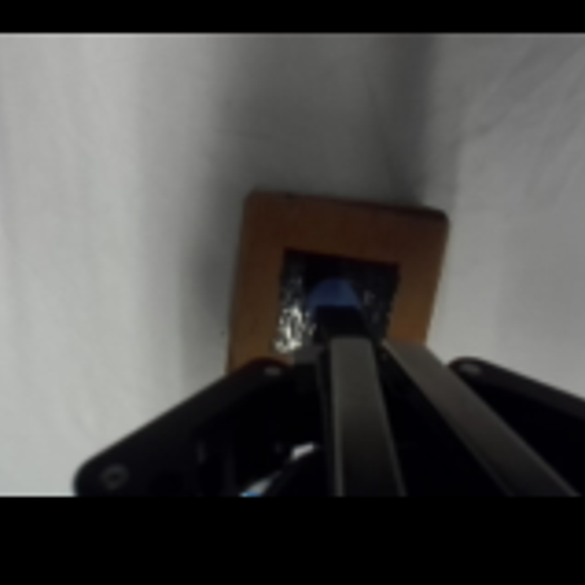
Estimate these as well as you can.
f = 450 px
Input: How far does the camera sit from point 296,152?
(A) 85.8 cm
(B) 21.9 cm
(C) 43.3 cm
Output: (B)
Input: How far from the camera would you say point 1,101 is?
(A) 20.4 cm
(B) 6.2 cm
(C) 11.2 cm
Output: (A)
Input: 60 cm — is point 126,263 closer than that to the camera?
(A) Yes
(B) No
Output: (A)
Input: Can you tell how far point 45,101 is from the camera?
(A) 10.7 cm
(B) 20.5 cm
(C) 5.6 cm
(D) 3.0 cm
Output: (B)
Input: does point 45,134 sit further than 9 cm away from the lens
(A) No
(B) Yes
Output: (B)
